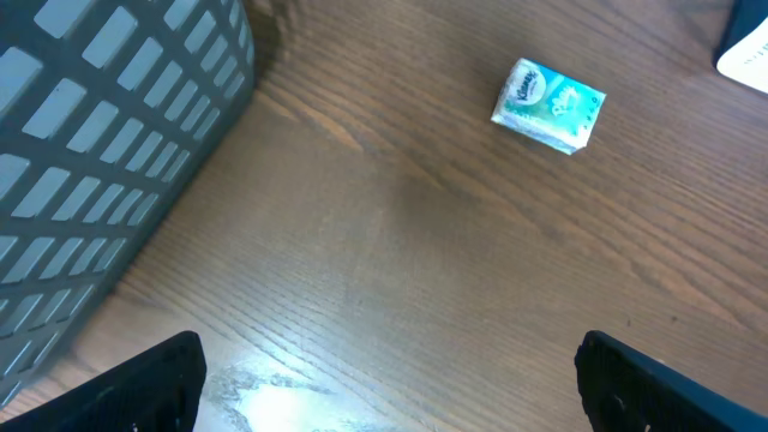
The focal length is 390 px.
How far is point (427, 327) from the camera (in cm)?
31.1
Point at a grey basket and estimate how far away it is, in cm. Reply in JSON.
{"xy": [126, 71], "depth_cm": 17.6}
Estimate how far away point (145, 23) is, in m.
0.171
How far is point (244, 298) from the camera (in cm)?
31.1
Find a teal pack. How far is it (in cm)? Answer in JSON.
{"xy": [547, 107], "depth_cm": 30.6}
